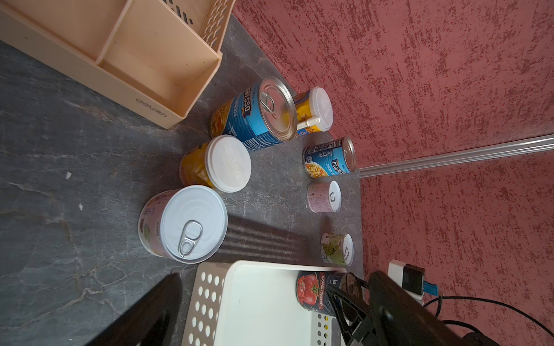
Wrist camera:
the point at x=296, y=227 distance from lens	45.3 centimetres
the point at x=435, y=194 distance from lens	76.5 centimetres
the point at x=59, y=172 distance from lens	17.6 centimetres
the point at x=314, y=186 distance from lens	51.3 centimetres
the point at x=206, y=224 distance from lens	21.5 centimetres
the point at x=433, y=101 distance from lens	55.4 centimetres
